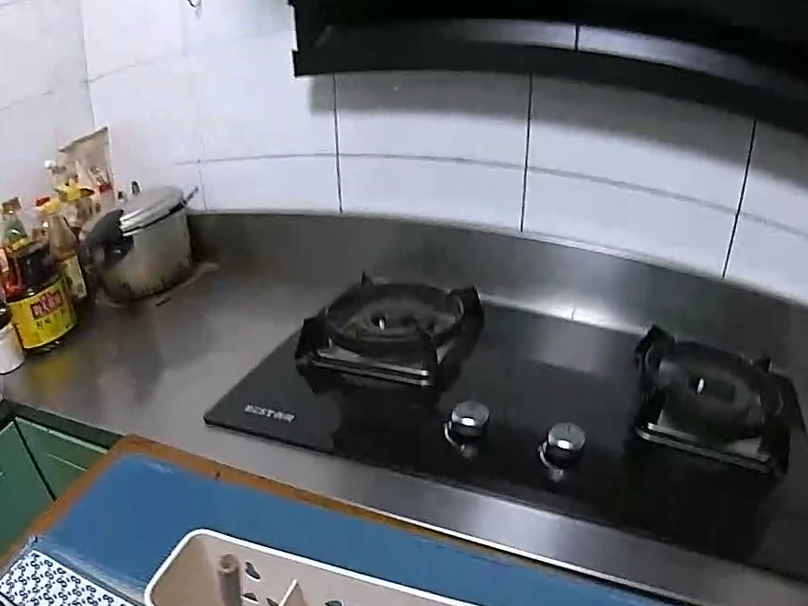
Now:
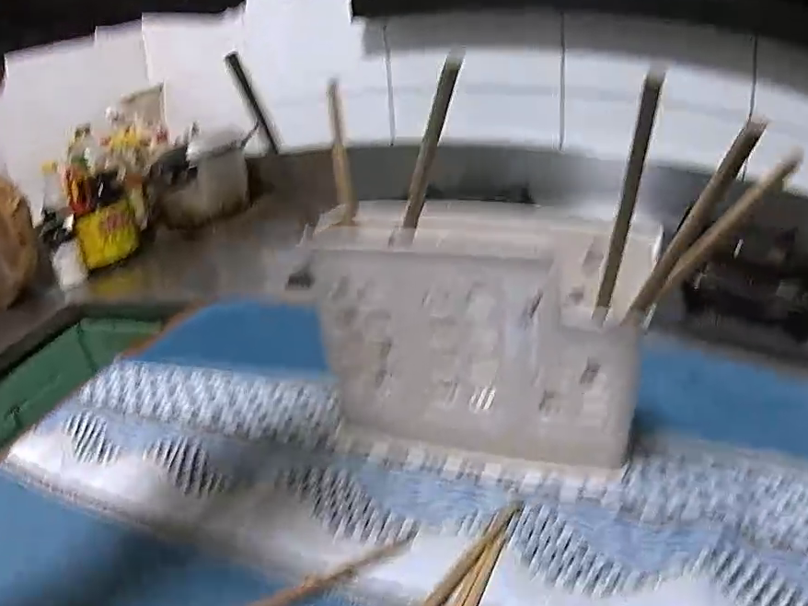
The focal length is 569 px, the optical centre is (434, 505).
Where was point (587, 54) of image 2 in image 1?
[560, 129]
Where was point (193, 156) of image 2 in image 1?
[129, 224]
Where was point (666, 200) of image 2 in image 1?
[635, 297]
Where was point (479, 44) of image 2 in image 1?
[439, 111]
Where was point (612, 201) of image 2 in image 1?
[572, 295]
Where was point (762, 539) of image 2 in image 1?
out of view
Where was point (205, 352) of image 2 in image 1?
[112, 539]
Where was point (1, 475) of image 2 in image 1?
out of view
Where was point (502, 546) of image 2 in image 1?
out of view
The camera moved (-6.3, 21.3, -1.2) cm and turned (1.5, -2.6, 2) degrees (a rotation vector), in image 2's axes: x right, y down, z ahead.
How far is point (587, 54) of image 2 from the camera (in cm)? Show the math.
Same point in image 1: (560, 129)
Lens distortion: too large to triangulate
Depth ≈ 70.5 cm
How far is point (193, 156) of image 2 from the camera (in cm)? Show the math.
Same point in image 1: (129, 224)
Lens distortion: too large to triangulate
Depth ≈ 86.4 cm
